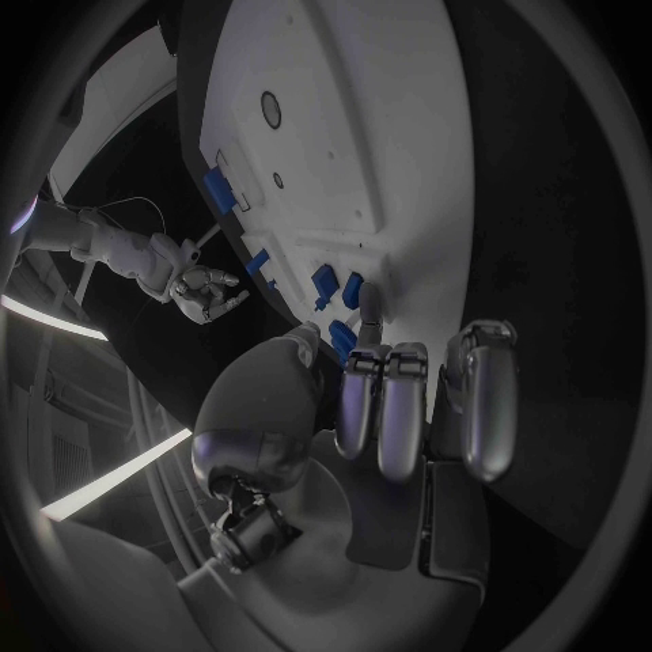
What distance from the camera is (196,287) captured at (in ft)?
1.165

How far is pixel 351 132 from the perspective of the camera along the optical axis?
0.067m

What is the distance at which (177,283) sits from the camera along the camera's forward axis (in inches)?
13.10

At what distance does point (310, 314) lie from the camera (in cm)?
35.5

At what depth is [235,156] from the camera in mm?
154

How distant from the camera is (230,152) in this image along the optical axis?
0.149 m

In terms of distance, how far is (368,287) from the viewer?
126mm

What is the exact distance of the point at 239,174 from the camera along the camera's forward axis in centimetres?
16.4

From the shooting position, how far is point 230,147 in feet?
0.482
